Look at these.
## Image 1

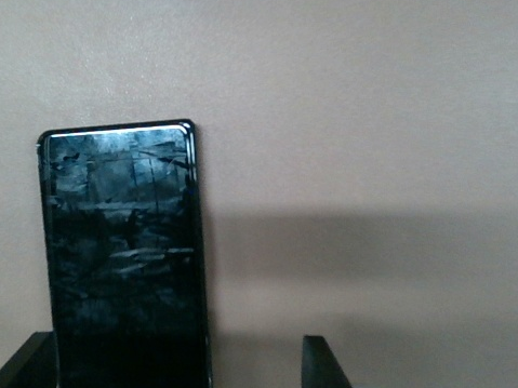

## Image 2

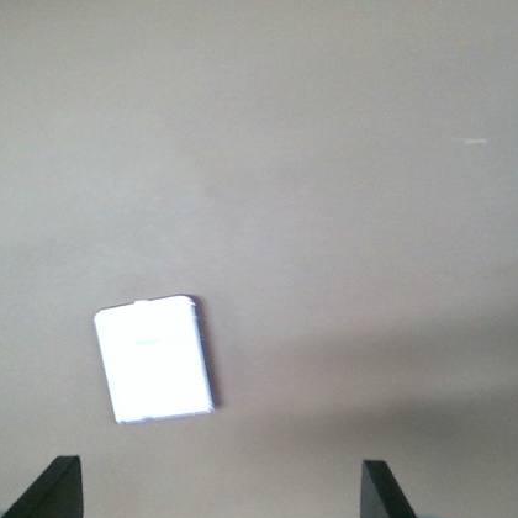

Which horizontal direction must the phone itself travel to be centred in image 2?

right

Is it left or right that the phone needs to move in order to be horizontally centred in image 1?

right

